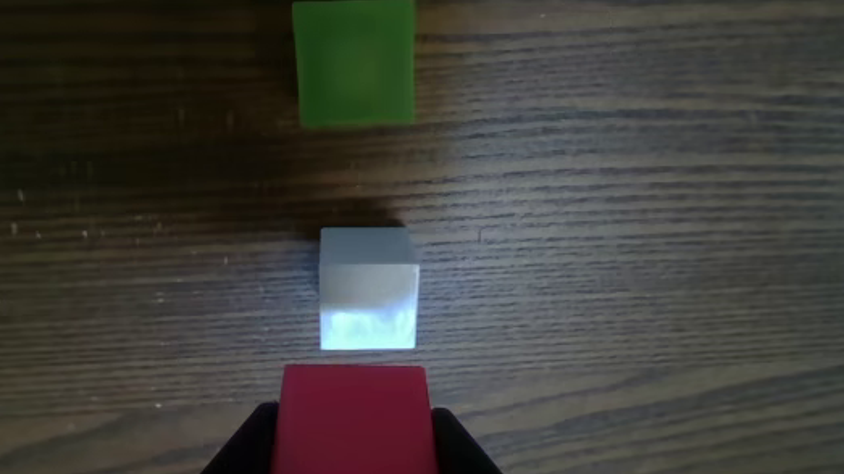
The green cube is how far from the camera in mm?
approx. 111 millimetres
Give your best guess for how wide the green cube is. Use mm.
approx. 25 millimetres
